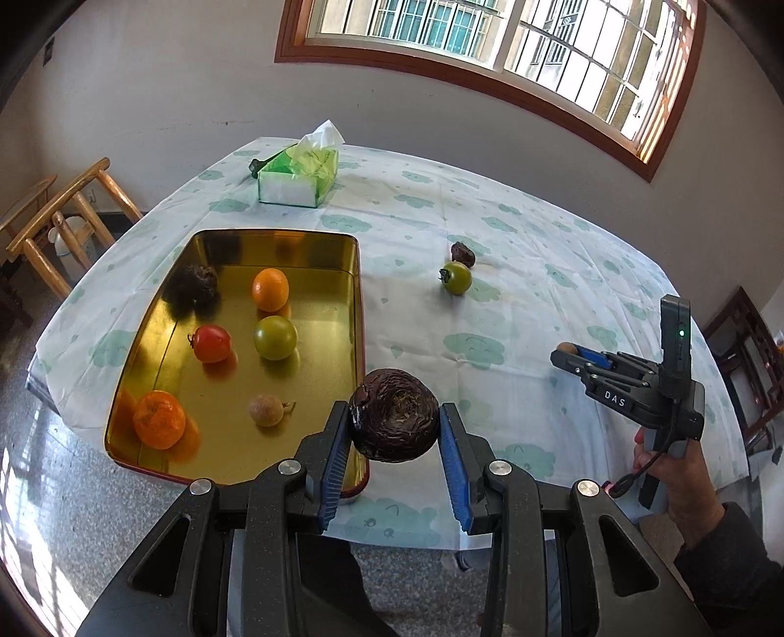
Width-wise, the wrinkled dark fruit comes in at 1.3 inches.
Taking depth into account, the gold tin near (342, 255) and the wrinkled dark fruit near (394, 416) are 9.1 inches apart.
